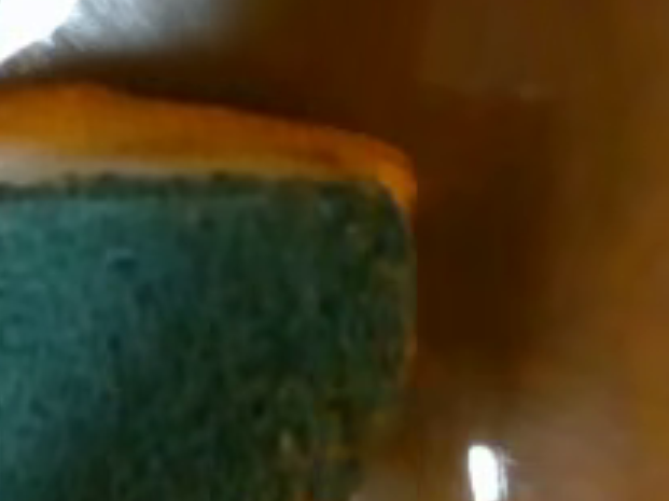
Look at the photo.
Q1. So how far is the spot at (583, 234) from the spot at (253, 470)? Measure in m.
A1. 0.037 metres

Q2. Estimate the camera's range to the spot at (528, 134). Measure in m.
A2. 0.091 metres

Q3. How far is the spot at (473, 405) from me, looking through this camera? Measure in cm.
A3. 10.0 centimetres

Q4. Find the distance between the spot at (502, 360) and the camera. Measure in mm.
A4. 98 millimetres

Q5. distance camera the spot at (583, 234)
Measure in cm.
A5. 9.5 centimetres

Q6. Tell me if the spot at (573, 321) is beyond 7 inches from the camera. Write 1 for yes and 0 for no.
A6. 0

